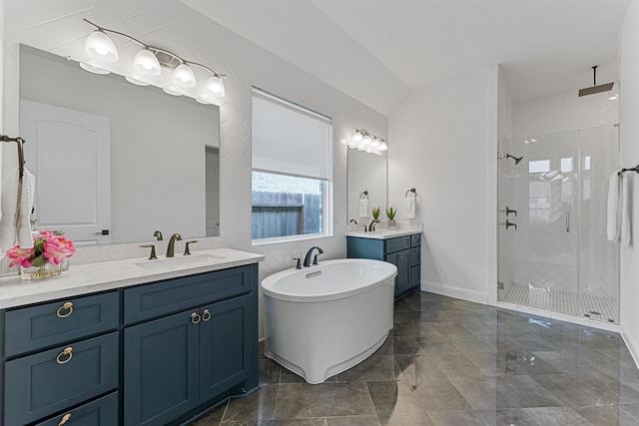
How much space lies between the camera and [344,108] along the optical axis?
3.58 m

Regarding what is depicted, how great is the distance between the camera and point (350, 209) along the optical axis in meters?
3.70

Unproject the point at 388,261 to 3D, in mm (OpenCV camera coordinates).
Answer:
(810, 571, 3420)

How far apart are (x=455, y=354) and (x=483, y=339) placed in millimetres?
457

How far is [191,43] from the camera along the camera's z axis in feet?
7.09

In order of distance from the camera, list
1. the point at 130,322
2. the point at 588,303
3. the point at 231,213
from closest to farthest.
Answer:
the point at 130,322
the point at 231,213
the point at 588,303

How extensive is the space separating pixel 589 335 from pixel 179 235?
3.64 m

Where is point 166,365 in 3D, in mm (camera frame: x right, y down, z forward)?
(-765, 762, 1462)

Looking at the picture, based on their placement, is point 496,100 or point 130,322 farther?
point 496,100

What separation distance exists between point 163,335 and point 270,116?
2064 mm

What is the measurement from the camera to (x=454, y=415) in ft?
5.49

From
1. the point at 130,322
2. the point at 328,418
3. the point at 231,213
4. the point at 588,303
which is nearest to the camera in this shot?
the point at 130,322

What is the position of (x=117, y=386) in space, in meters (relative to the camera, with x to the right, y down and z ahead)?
(-0.90, 0.77, 1.30)

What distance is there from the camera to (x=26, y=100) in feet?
4.92

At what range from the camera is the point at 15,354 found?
1.06m

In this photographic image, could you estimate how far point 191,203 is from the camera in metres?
2.17

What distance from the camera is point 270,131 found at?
280cm

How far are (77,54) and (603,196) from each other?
489 centimetres

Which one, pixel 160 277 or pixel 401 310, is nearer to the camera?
pixel 160 277

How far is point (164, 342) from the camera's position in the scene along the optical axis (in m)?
1.45

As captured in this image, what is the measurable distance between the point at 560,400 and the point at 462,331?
102 centimetres

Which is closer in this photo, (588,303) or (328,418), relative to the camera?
(328,418)

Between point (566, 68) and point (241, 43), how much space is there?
3826 millimetres
